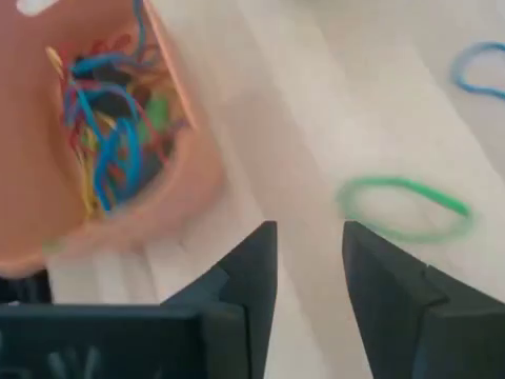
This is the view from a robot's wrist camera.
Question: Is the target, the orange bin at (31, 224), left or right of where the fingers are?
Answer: Confirmed: left.

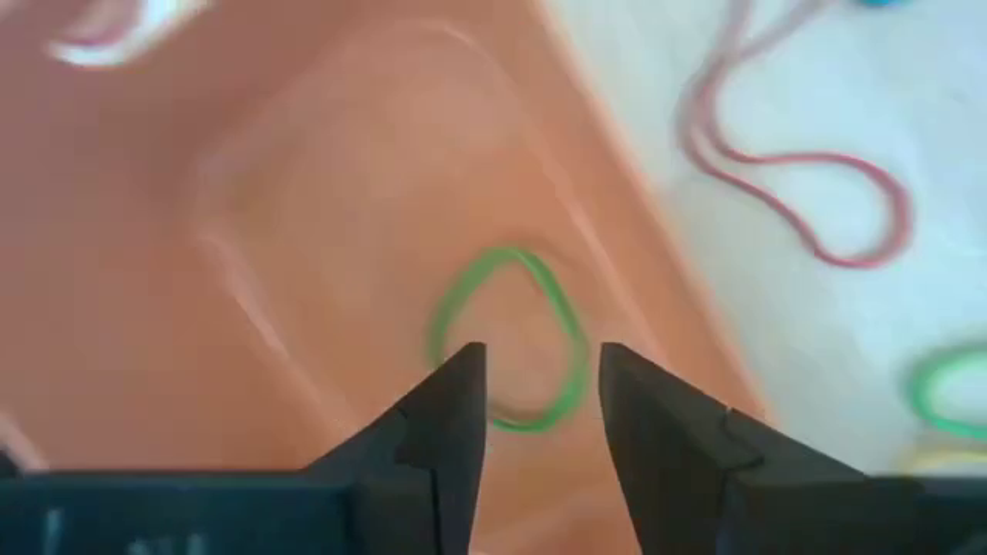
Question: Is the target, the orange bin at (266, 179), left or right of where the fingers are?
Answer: Confirmed: left.

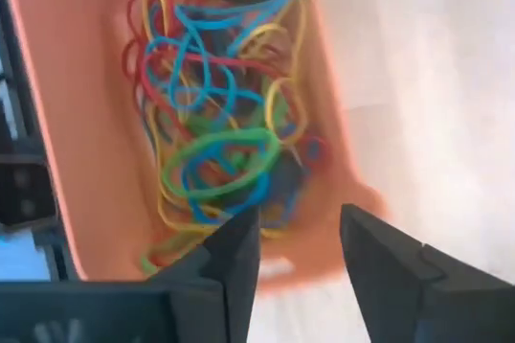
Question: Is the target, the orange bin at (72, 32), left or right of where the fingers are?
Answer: Confirmed: left.

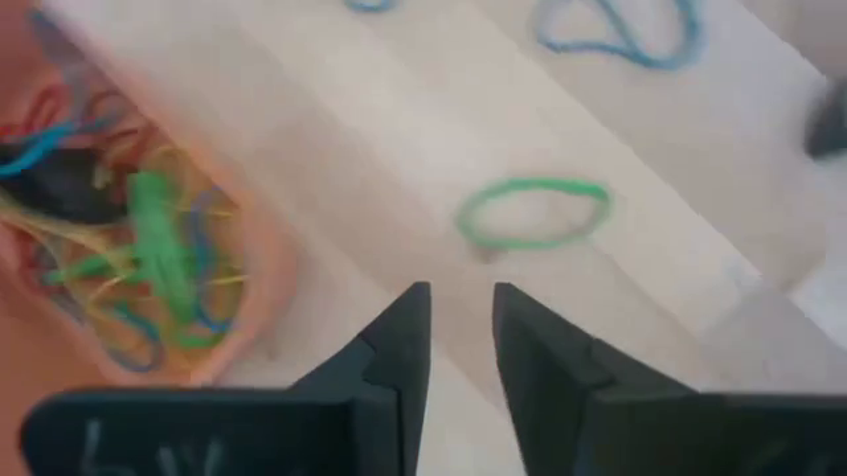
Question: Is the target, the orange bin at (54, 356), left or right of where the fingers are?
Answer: Confirmed: left.

